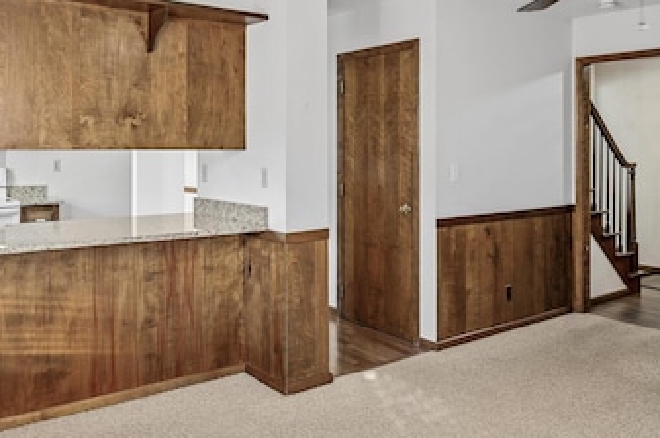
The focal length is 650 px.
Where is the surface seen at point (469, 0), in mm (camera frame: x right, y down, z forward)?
(994, -1573, 4559)

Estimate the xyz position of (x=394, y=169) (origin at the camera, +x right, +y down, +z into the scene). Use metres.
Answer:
(0.47, -0.38, 4.75)

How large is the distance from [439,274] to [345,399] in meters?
1.29

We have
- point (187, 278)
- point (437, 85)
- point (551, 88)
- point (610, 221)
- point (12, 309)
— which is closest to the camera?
point (12, 309)

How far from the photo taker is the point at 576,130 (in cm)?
543

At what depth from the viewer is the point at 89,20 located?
323 centimetres

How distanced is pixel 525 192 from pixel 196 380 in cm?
289

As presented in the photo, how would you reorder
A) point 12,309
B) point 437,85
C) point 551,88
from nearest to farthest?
point 12,309
point 437,85
point 551,88

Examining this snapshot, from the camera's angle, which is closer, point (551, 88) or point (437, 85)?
point (437, 85)

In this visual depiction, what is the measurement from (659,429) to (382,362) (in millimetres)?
1586

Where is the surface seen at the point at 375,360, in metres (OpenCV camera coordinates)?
(0.28, 0.90, 4.31)

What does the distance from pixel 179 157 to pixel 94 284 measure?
4.65 ft

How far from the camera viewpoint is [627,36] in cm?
504

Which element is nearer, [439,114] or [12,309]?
[12,309]

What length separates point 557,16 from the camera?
516 centimetres

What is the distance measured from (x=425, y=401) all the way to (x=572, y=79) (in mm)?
3187

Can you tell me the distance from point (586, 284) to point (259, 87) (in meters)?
3.36

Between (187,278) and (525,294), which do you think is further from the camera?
(525,294)

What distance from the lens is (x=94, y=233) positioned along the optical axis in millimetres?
3393

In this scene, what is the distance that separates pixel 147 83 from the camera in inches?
137

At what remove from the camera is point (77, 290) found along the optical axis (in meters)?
3.28

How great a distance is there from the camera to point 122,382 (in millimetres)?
3498

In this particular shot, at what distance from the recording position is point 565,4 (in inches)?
187
